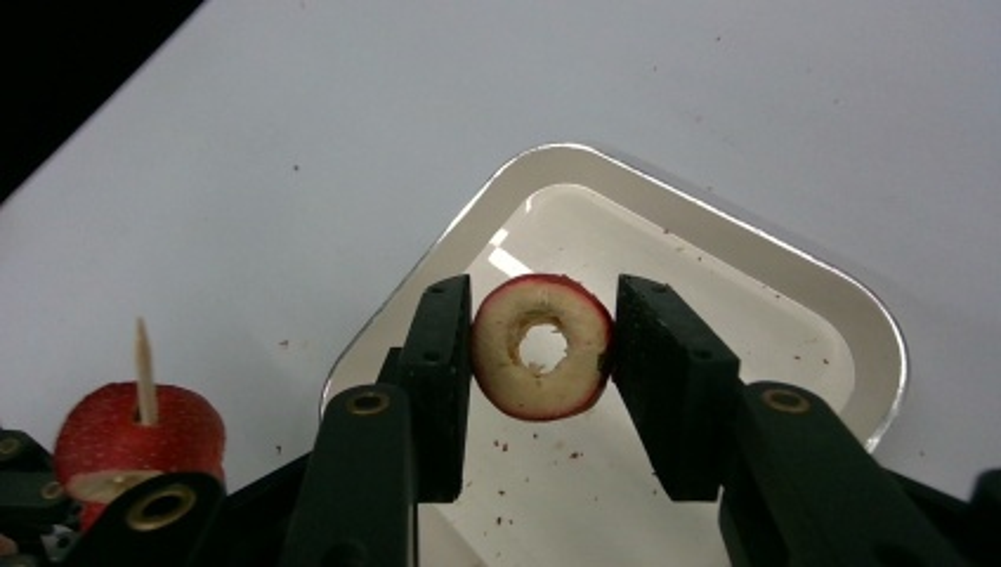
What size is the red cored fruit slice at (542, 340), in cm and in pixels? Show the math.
Real size ~ 2.3 cm
Opposite edges: (542, 275), (542, 419)
Apparent size = 419 - 275 = 144 px
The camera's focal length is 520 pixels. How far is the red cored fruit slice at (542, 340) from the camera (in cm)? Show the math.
Distance = focal length * real size / apparent size = 520 * 2.3 / 144 = 8.3 cm
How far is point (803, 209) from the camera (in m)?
0.178
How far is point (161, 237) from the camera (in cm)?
29.4
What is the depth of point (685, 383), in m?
0.069
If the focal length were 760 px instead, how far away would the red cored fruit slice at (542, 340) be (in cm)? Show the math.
Distance = focal length * real size / apparent size = 760 * 2.3 / 144 = 12.1 cm
